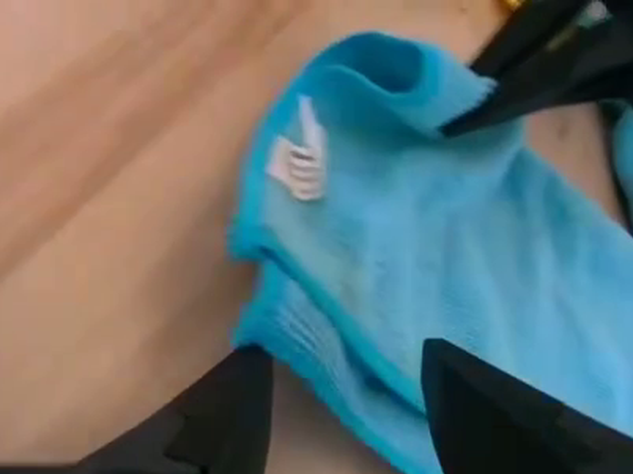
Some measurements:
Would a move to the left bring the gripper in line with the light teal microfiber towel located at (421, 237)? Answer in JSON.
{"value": false}

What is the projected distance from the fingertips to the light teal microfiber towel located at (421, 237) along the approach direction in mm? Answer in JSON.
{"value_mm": 69}

